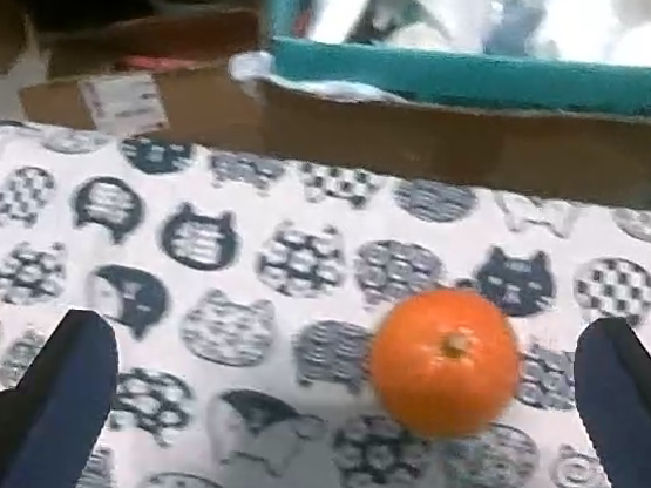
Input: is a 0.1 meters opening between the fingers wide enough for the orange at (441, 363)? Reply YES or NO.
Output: YES
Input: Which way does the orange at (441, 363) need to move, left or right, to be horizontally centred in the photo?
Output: Left
